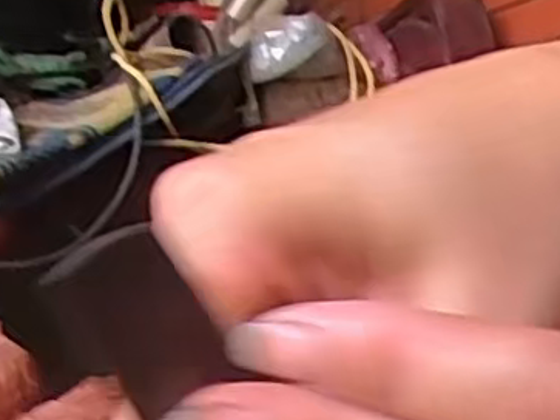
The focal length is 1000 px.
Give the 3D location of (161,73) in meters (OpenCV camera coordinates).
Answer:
(-0.136, -0.156, 1.142)

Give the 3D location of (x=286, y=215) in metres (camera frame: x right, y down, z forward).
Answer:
(0.001, 0.001, 0.155)

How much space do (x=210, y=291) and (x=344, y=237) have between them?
0.073 feet

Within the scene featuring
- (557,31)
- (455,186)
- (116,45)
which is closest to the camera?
(455,186)

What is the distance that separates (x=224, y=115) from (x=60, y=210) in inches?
10.38

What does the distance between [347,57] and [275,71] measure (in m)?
0.114

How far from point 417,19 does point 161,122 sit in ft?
1.587

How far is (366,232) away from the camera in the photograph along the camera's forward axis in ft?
0.508

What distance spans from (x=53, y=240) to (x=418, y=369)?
938 mm

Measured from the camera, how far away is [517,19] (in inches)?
53.66

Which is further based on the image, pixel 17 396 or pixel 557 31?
pixel 557 31

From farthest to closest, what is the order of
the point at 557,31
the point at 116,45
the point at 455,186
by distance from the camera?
1. the point at 557,31
2. the point at 116,45
3. the point at 455,186

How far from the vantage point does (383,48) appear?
1.365 meters

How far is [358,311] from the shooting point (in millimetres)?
143

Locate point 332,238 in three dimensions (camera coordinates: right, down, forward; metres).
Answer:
(0.008, 0.004, 0.155)

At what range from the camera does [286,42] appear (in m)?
1.218

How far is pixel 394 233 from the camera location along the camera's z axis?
154mm

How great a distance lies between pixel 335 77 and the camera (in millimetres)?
1300

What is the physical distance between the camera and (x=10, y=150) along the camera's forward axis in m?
0.898

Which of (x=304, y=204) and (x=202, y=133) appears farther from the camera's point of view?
(x=202, y=133)

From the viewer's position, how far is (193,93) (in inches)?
45.24

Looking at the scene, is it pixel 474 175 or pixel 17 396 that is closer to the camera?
pixel 474 175

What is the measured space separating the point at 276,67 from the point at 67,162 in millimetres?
378
